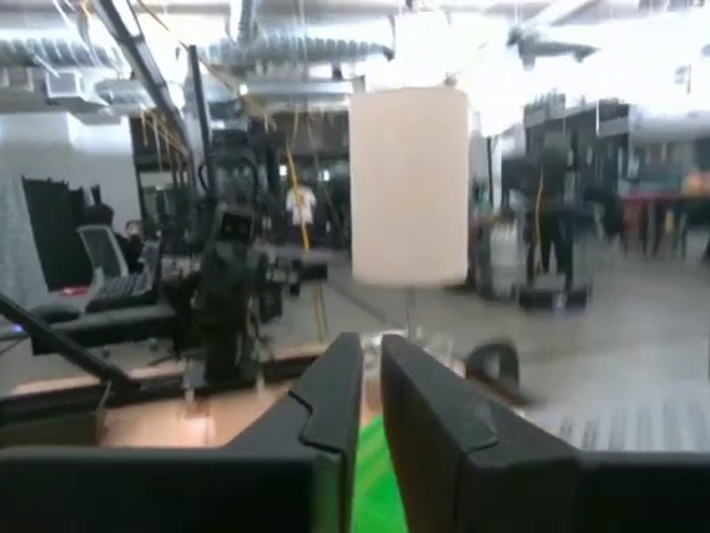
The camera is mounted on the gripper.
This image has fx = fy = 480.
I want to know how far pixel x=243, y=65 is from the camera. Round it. About 4.2 m
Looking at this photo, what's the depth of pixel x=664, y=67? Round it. About 4.4 m
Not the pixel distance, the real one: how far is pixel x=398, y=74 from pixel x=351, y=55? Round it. About 0.5 m
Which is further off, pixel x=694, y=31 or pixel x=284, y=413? Pixel x=694, y=31
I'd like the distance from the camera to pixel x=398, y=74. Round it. About 4.4 m
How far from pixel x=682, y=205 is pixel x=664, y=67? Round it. About 1.2 m
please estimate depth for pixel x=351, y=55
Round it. About 4.3 m
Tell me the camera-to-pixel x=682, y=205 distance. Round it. About 4.5 m
